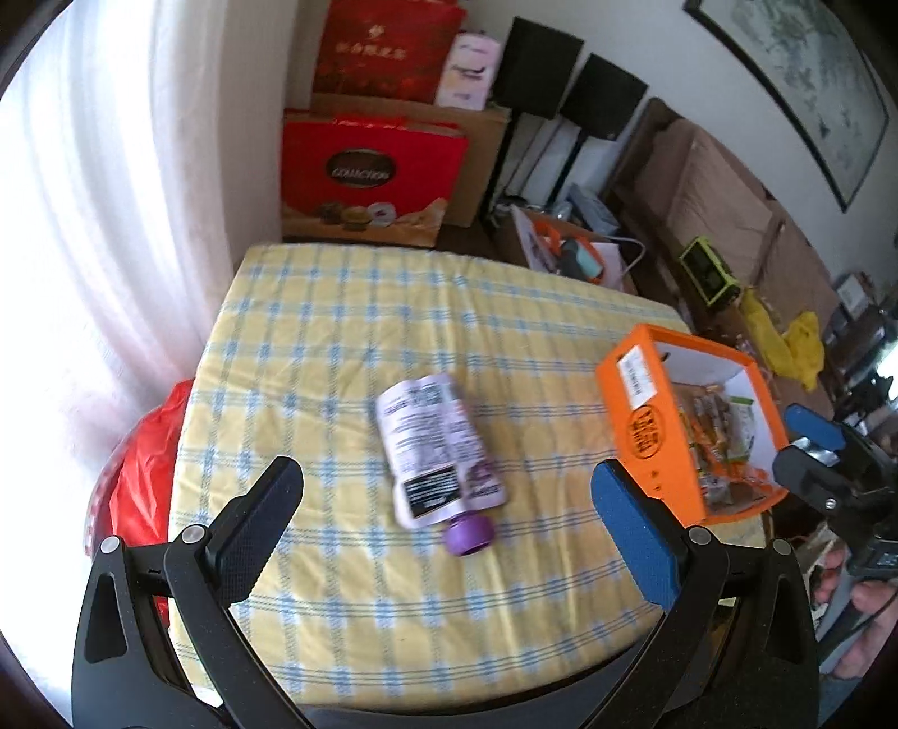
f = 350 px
Quick one: depth of the purple cap at (470, 536)? 18.4 cm
How wide is the purple-capped pouch at (435, 448) where the fingers would close on it? 6.3 cm
Is the yellow checked tablecloth at (337, 313) or is the purple-capped pouch at (435, 448) the farther one from the camera? The yellow checked tablecloth
The purple cap at (470, 536) is how far from the purple-capped pouch at (435, 448)? 6.0 cm
